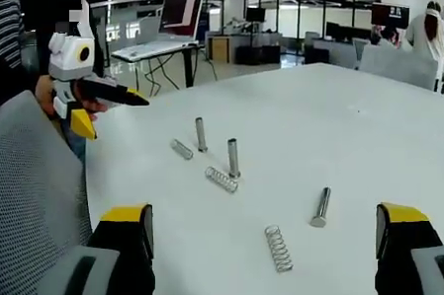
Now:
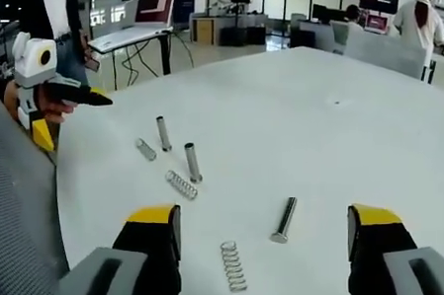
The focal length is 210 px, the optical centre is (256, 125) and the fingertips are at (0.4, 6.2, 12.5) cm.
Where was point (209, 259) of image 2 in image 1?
[254, 243]
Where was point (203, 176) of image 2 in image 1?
[241, 172]
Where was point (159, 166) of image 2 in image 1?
[196, 164]
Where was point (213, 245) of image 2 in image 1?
[256, 230]
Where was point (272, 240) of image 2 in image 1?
[311, 224]
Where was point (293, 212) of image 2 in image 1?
[328, 201]
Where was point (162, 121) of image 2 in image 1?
[201, 122]
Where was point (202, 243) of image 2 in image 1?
[246, 228]
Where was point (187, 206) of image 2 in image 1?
[228, 198]
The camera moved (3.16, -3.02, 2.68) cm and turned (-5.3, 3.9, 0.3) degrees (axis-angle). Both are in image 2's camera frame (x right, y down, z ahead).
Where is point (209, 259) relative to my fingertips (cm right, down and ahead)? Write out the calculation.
In image 1: (254, 243)
Lens distortion: too large to triangulate
Depth ≈ 17.1 cm
Right of the camera ≈ -4.6 cm
Down from the camera ≈ 13.3 cm
Offset = (right, down, depth) − fingertips = (-4.6, 13.3, 17.1) − (0.4, 6.2, 12.5) = (-5.0, 7.1, 4.6) cm
If I closed now, would that point be between the fingertips? no
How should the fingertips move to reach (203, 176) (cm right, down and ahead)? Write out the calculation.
In image 1: (241, 172)
Lens distortion: too large to triangulate
Depth ≈ 28.3 cm
Right of the camera ≈ -7.4 cm
Down from the camera ≈ 7.2 cm
Offset = (right, down, depth) − fingertips = (-7.4, 7.2, 28.3) − (0.4, 6.2, 12.5) = (-7.8, 1.0, 15.8) cm
If I closed now, would that point be between the fingertips? no
